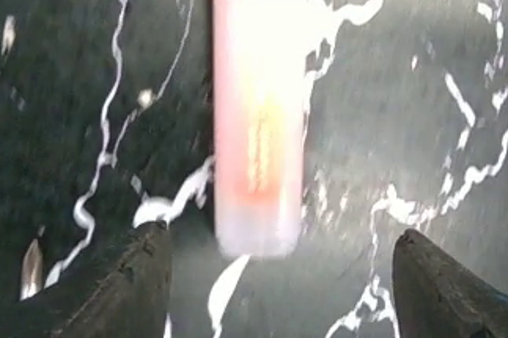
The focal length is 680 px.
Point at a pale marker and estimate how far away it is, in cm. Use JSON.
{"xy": [260, 14], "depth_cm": 16.8}
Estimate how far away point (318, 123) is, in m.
0.191
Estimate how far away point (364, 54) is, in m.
0.189
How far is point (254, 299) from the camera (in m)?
0.202
